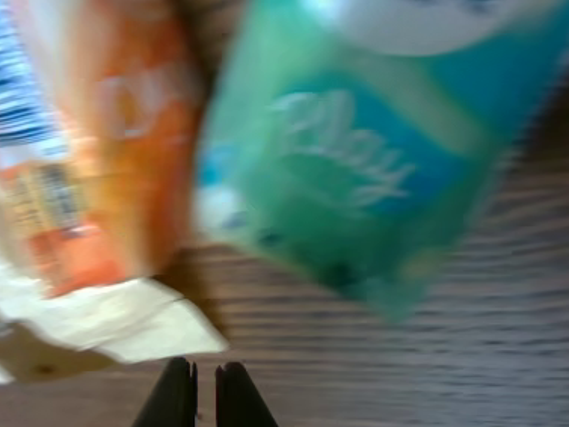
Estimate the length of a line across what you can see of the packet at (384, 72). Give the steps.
Physical size ≈ 5.1 cm
Edge pixels: (247, 11), (523, 134)
Apparent size = sqrt((523 - 247)^2 + (134 - 11)^2) = 302 px
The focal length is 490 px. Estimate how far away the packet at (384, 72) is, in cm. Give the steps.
Distance = focal length * physical size / apparent size = 490 * 5.1 / 302 = 8.3 cm
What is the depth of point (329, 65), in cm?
8.2
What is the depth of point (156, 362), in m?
0.165
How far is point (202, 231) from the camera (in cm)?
10.5
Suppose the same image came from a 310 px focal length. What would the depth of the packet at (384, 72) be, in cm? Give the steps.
Distance = focal length * physical size / apparent size = 310 * 5.1 / 302 = 5.2 cm
